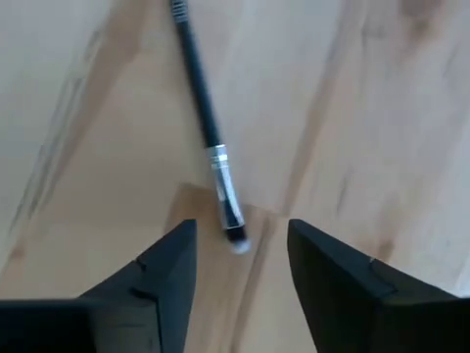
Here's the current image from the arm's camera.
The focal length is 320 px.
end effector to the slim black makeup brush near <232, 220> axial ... 9 millimeters.
